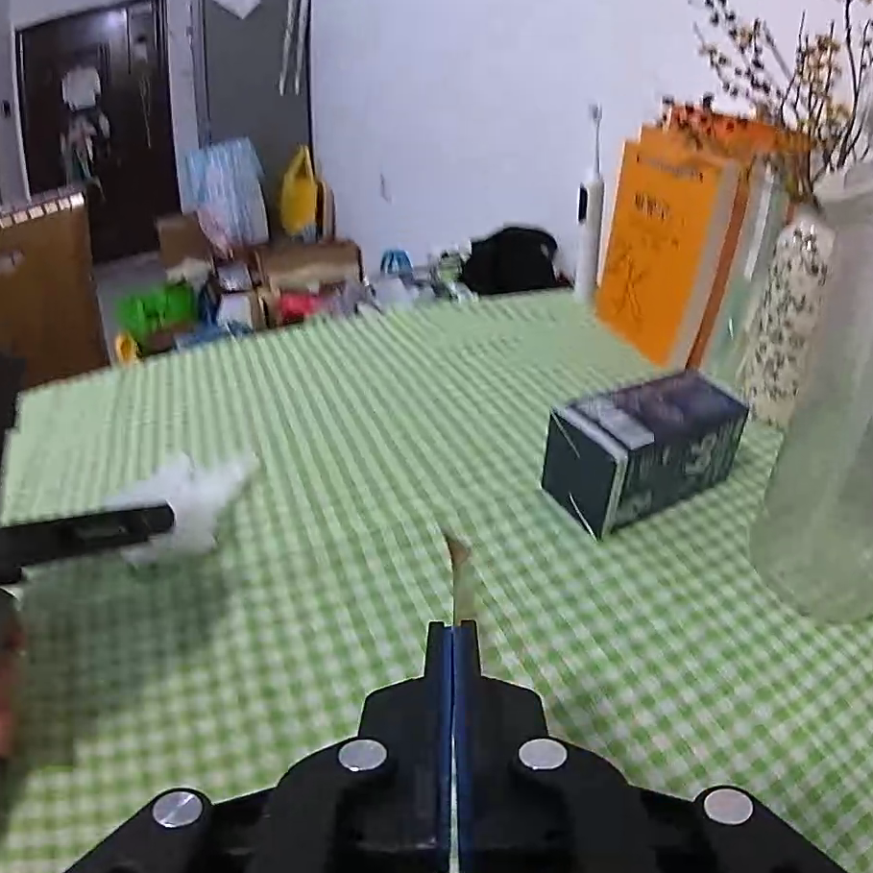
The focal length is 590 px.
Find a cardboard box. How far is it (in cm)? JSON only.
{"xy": [636, 450], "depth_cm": 31.0}
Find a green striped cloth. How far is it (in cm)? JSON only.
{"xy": [390, 433], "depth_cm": 43.0}
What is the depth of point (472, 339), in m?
0.572
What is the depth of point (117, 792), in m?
0.201
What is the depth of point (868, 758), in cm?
20.9
